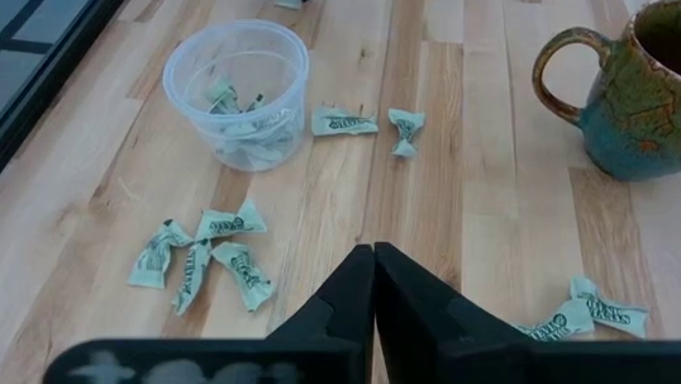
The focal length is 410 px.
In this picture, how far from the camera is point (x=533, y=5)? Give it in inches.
17.9 inches
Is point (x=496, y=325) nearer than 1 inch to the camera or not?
No
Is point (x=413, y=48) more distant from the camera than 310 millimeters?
Yes
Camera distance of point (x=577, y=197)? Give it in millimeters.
326 millimeters
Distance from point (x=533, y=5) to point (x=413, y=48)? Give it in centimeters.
15.7 centimeters
